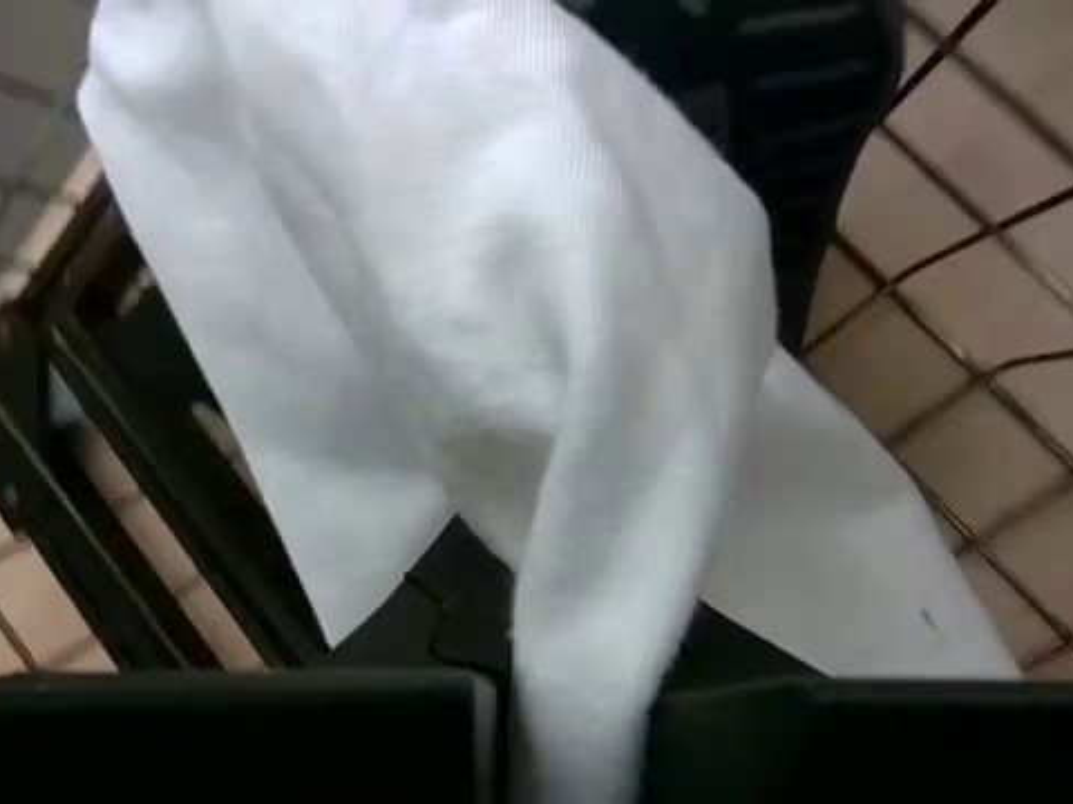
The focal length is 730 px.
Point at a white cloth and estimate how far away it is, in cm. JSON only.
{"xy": [468, 378], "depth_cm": 8.0}
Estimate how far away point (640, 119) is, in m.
0.076
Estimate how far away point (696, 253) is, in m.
0.077
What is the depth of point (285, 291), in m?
0.103
